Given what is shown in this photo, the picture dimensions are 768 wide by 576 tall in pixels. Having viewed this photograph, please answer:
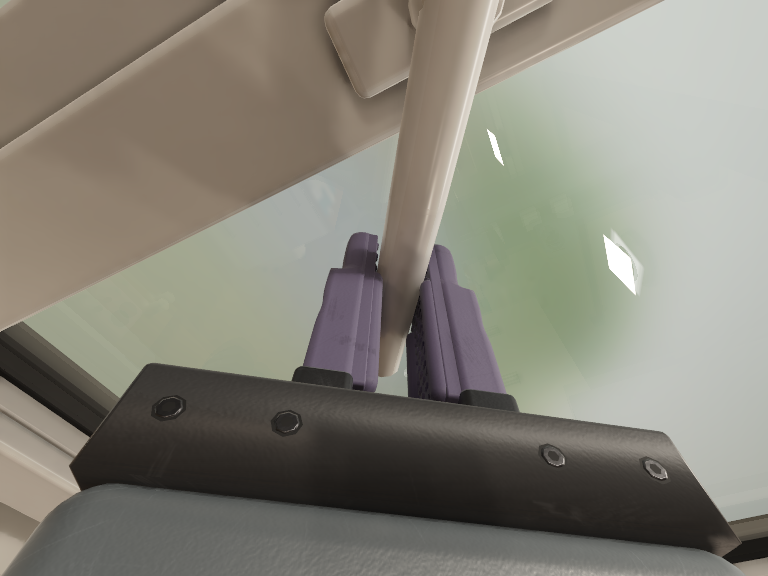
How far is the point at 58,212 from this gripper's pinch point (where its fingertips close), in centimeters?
14.3

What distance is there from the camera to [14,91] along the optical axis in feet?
0.509

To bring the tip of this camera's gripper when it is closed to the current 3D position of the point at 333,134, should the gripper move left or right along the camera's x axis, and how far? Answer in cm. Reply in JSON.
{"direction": "left", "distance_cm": 2.3}

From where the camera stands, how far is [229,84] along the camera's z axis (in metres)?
0.135

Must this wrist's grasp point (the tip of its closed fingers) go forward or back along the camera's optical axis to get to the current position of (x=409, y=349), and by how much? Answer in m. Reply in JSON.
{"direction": "back", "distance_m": 0.024}

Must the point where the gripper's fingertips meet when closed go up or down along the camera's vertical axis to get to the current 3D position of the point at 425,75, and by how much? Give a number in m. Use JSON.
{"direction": "up", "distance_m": 0.043}

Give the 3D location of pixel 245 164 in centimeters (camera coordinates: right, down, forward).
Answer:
(-5.4, -4.8, 15.0)

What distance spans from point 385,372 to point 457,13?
0.113 metres

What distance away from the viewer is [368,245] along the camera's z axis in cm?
13.6

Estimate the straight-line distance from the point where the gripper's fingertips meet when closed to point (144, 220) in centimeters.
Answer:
10.8

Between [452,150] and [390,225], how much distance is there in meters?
0.027

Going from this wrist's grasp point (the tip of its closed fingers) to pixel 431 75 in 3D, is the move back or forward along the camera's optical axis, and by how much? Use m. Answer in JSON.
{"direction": "back", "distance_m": 0.063}

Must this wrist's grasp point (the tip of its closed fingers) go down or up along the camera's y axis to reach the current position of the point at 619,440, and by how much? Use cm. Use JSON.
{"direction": "down", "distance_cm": 3.4}

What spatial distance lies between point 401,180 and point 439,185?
1.1 centimetres

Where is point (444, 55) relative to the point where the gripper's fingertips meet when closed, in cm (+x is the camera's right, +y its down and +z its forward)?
(0.9, -4.6, -6.5)

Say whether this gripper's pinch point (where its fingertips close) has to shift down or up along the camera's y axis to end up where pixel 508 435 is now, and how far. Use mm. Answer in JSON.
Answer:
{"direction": "down", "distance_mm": 32}

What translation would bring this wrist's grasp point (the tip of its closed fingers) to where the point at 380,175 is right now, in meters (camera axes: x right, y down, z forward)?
(-0.007, -0.065, 0.092)

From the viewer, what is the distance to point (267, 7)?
0.123 metres

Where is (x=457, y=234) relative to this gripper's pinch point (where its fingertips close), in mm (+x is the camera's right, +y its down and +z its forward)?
(47, -30, 116)

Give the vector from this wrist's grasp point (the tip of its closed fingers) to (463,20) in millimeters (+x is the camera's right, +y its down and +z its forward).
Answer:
(13, -51, -69)
